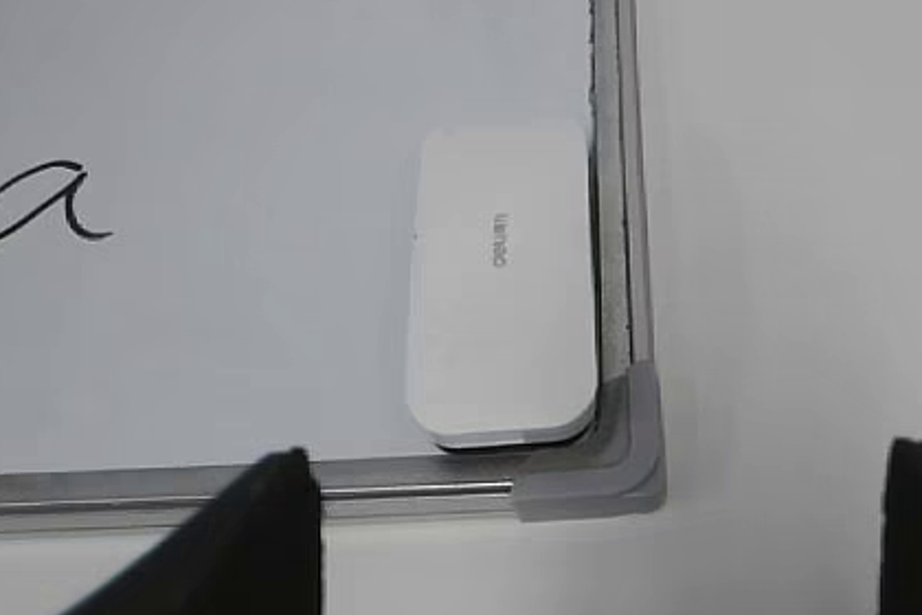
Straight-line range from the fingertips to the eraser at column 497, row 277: 241 mm.
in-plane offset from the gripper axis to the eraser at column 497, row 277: 29 mm to the left, 70 mm down.
